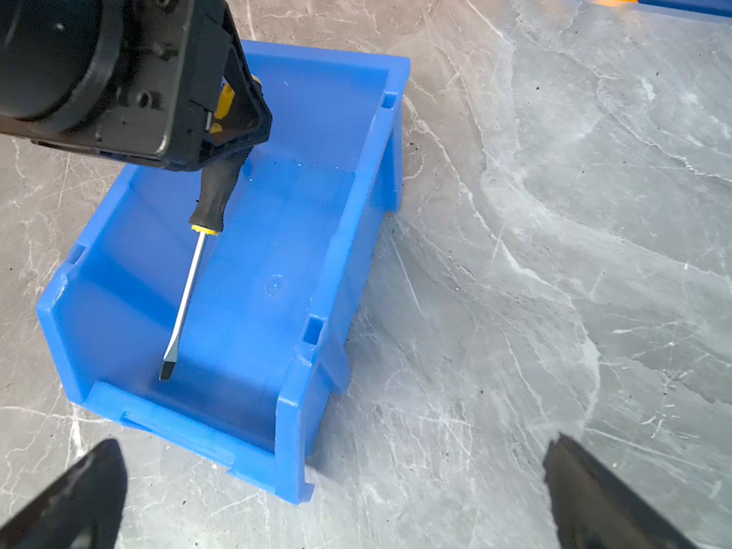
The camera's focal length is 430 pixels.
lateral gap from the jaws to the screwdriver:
left by 62 millimeters
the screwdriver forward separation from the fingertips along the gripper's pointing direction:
138 millimeters
